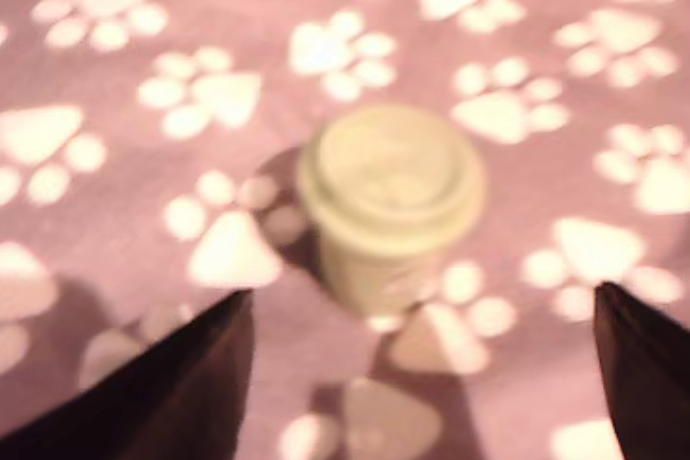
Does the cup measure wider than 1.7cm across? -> Yes.
